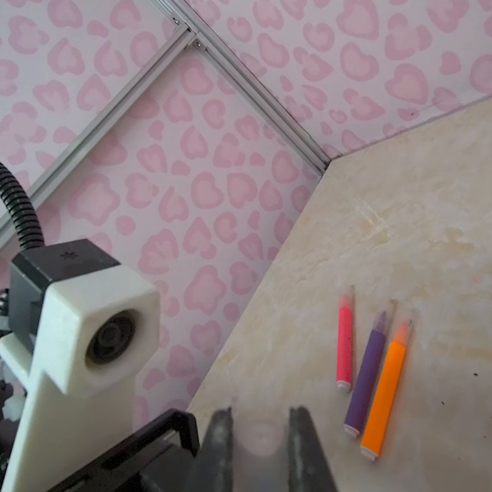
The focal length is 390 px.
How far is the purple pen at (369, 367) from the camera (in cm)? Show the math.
True size ≈ 12.5 cm
Endpoints: (351, 435), (386, 308)
Apparent size = √((386 - 351)² + (435 - 308)²) = 132 px
Depth = focal length × true size / apparent size = 390 × 12.5 / 132 = 36.9 cm
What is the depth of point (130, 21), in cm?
77.2
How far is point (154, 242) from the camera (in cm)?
74.5
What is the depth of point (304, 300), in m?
0.577
